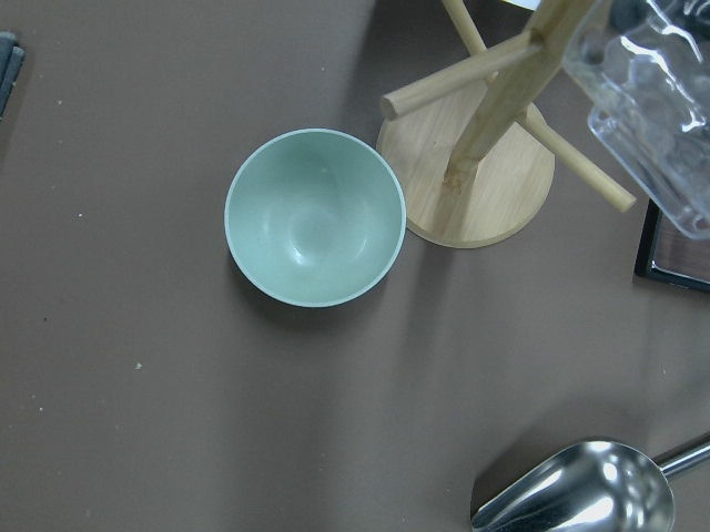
- Of the point at <642, 68> and the point at <132, 101>, which one is farther from the camera?
- the point at <132, 101>
- Give the depth of the point at <475, 36> relative to the camera. Measure in cm. Round it.
- 29 cm
- Tell me the distance from the viewpoint to the point at <47, 135>. Measure in cm. Round it.
- 45 cm
- Let me know the depth of the point at <62, 311>. Measure in cm. Round it.
- 43 cm
